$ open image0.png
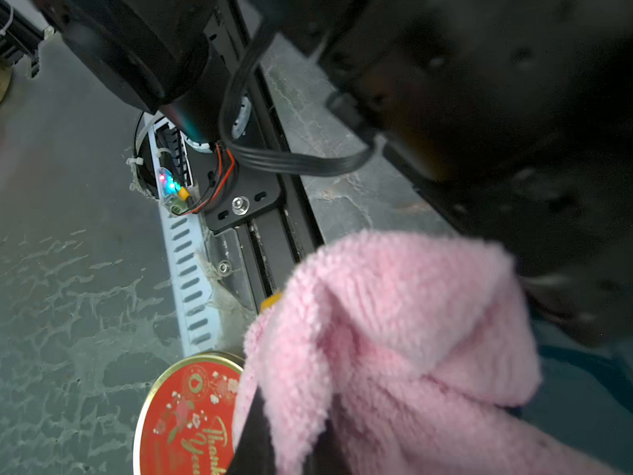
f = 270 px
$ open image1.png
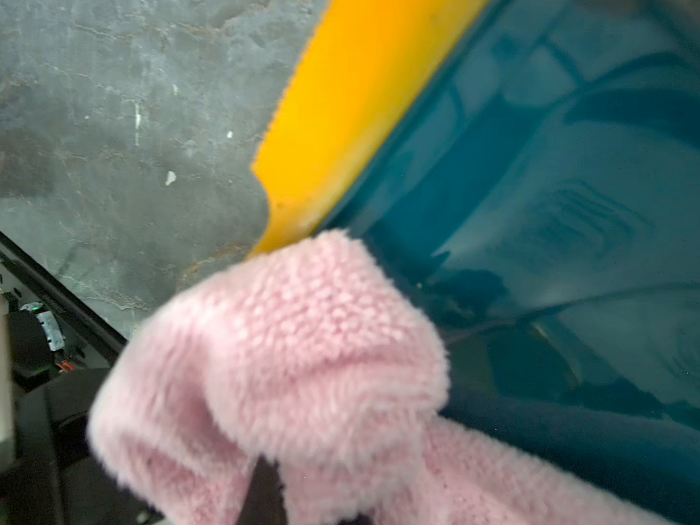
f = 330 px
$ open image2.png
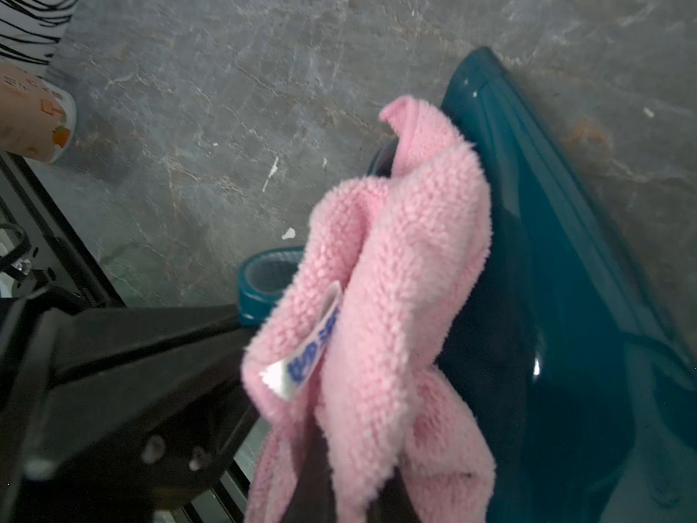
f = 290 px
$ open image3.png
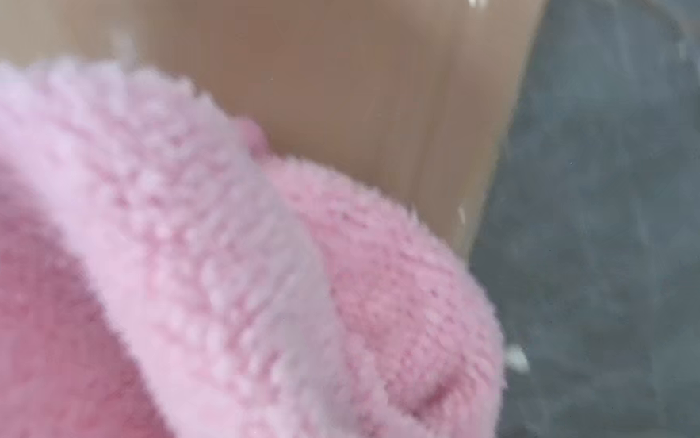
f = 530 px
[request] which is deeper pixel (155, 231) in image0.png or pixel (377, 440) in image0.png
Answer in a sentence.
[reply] Of pixel (155, 231) in image0.png and pixel (377, 440) in image0.png, the more remote from the camera is pixel (155, 231) in image0.png.
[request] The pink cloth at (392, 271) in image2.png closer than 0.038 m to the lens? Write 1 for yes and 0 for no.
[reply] 0
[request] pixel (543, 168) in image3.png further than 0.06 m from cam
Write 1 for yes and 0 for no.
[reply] 1
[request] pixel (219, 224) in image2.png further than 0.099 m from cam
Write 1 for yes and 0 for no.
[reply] 1
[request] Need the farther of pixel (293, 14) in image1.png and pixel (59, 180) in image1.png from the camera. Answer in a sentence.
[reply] Given pixel (293, 14) in image1.png and pixel (59, 180) in image1.png, the farther one from the lens is pixel (59, 180) in image1.png.
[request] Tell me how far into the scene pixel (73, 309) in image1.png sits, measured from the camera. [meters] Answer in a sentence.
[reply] The distance between the lens and pixel (73, 309) in image1.png is 0.266 m.
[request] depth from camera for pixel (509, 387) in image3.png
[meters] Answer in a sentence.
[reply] Pixel (509, 387) in image3.png sits 0.101 m from the camera.
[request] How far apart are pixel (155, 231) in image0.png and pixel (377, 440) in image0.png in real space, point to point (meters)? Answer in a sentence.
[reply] Between pixel (155, 231) in image0.png and pixel (377, 440) in image0.png, the distance is 0.240 m.
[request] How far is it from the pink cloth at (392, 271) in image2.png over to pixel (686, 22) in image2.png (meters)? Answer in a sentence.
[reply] Pixel (686, 22) in image2.png lies at a distance from the pink cloth at (392, 271) in image2.png of about 0.192 m.
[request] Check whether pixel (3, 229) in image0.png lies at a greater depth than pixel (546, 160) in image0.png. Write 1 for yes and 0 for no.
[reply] 1
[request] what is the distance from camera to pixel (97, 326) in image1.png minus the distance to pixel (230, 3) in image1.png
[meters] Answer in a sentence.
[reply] The depth gap between pixel (230, 3) in image1.png and the farther pixel (97, 326) in image1.png is 0.094 m.
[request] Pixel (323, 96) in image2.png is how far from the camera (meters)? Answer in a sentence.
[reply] The z-distance from the camera to pixel (323, 96) in image2.png is 0.199 m.
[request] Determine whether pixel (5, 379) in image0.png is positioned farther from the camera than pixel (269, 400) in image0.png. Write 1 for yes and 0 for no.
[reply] 1
